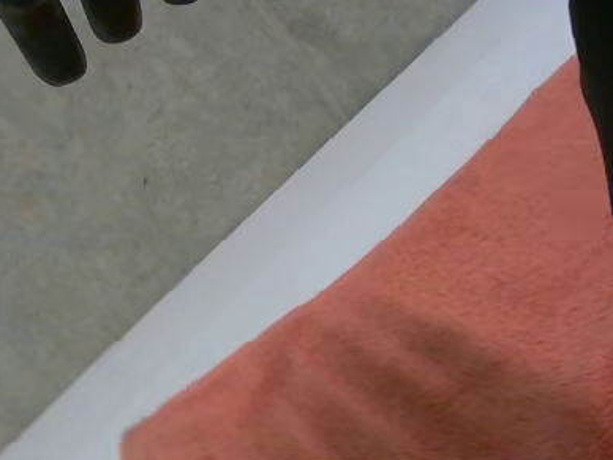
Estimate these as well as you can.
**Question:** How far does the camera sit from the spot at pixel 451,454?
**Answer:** 0.216 m

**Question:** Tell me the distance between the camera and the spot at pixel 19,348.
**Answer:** 0.601 m

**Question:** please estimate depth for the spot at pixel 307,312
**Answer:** 0.362 m

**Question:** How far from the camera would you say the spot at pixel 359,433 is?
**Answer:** 0.253 m

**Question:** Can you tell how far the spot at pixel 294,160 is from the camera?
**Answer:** 0.676 m

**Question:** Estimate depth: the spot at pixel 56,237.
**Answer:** 0.600 m

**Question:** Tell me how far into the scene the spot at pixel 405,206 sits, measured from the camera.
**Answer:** 0.405 m

